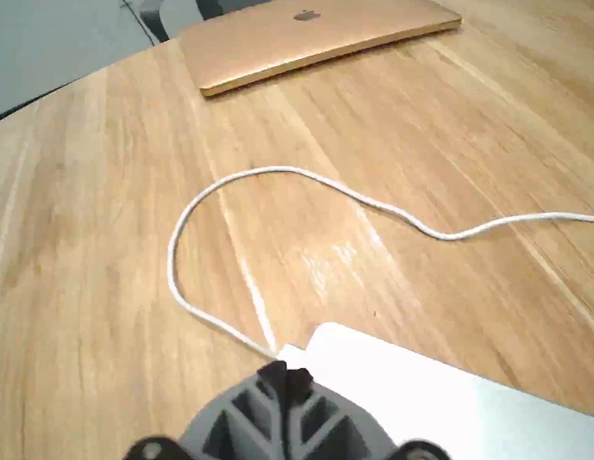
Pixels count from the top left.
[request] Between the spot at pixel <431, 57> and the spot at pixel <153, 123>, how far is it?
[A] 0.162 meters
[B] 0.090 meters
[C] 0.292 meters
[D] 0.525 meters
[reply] C
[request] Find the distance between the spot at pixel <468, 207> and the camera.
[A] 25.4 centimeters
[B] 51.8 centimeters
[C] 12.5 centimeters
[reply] A
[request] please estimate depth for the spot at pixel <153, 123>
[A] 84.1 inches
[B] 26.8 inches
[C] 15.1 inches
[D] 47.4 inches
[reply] C
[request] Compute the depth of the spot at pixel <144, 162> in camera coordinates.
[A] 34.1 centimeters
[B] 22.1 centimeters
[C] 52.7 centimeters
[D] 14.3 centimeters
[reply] A
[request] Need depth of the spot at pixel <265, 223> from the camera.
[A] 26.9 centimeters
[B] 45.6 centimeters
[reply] A
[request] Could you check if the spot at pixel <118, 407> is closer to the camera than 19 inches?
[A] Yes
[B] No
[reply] A
